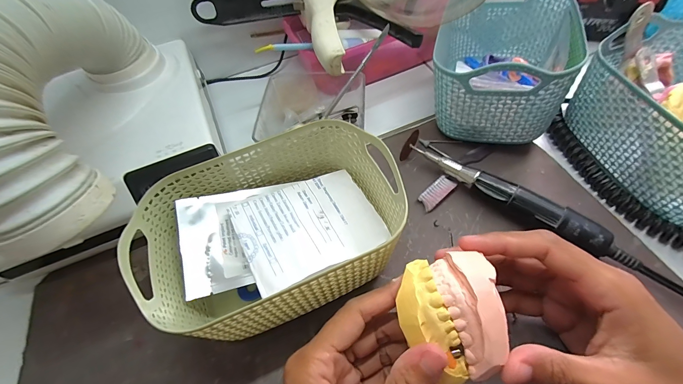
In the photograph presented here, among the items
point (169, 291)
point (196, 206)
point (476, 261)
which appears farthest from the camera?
point (196, 206)

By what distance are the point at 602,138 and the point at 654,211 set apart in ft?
0.24

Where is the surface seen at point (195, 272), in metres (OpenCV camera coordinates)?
(-0.104, 0.058, 0.223)

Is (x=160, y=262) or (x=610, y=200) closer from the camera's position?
(x=160, y=262)

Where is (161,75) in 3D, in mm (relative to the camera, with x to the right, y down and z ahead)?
(-176, -114, 306)

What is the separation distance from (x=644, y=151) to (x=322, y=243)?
0.27 meters

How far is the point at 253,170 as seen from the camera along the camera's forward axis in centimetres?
25.0

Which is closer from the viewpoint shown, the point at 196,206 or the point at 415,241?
the point at 196,206

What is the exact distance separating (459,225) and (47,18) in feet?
1.07

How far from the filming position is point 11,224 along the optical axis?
0.504 feet

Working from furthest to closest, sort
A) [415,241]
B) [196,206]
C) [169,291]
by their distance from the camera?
[415,241] > [196,206] > [169,291]

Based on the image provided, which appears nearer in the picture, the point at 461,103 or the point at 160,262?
the point at 160,262

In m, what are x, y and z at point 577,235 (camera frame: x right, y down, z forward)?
(0.182, 0.033, 0.241)

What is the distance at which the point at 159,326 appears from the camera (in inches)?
6.67

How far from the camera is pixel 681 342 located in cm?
15.6

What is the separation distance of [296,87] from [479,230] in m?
0.23

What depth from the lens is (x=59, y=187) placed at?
166 millimetres

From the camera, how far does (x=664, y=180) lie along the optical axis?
9.62 inches

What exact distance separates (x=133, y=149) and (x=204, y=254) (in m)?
0.11

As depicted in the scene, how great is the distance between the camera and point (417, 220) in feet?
0.92

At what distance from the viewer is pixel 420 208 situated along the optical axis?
28.7 centimetres

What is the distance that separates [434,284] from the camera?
172mm

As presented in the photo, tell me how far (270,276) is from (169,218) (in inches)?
3.72
